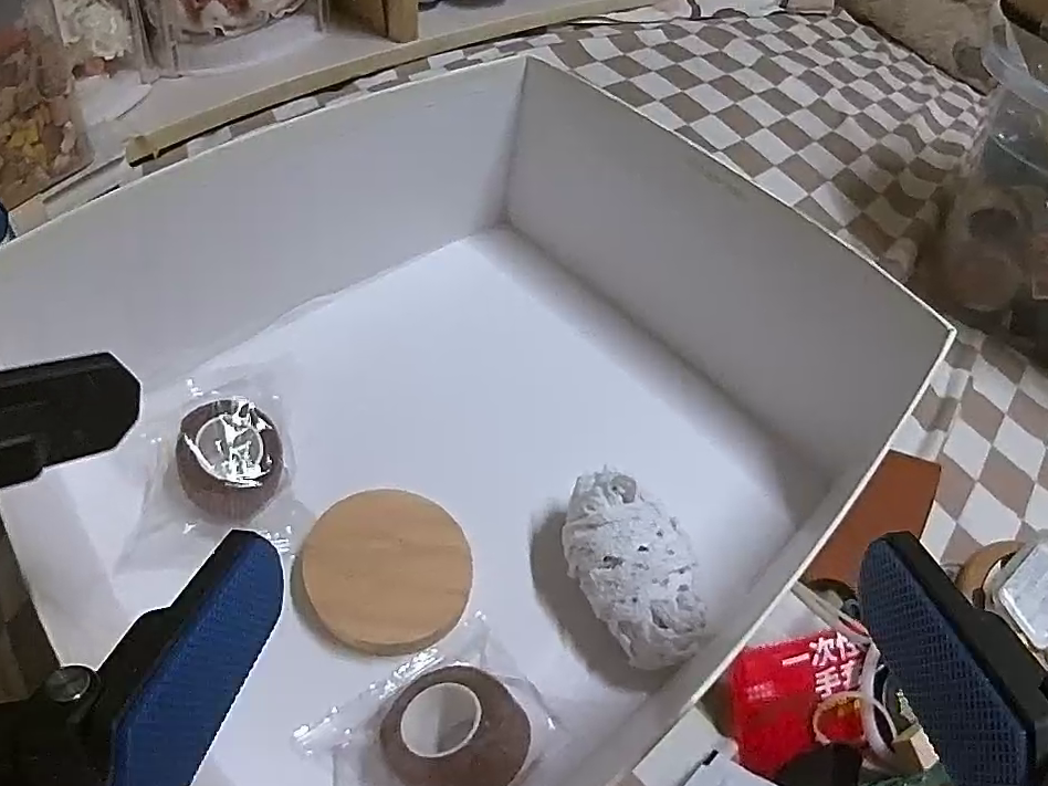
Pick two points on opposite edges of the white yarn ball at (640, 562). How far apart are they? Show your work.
Real span ~ 4.3 cm
Edges: (587, 596), (684, 536)
Apparent span = sqrt((684 - 587)**2 + (596 - 536)**2) = 114 px
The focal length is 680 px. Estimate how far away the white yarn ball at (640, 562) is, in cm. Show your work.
Distance = focal length * real span / apparent span = 680 * 4.3 / 114 = 25.6 cm
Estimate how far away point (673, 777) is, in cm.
22.1
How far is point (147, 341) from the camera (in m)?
0.27
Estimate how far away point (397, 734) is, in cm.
19.4
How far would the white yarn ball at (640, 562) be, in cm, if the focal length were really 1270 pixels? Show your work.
Distance = focal length * real span / apparent span = 1270 * 4.3 / 114 = 47.9 cm
